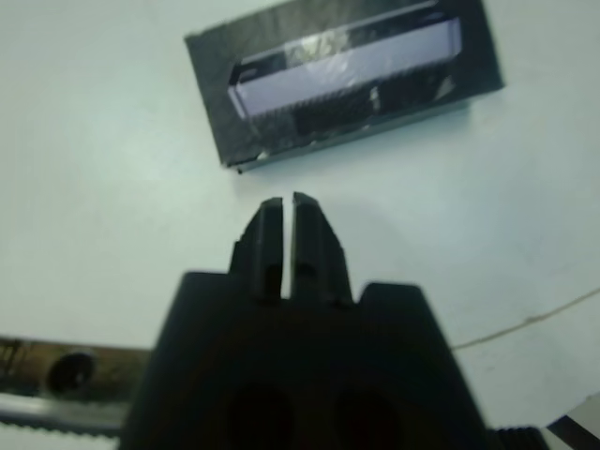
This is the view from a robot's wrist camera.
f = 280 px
The surface at (532, 385) is how far from the camera? Approximately 15.3 centimeters.
So how far away from us is the surface at (158, 54) in this picture? Approximately 14.8 centimeters.
Need depth of the surface at (511, 397) from the camera. Approximately 15.5 centimeters.
Okay, the surface at (49, 204) versus the surface at (582, 80): which one's closer to the camera? The surface at (582, 80).
So how far away from us is the surface at (437, 197) in this picture? Approximately 14.5 centimeters.
How far from the camera would you say the surface at (206, 38) is? Approximately 11.8 centimeters.
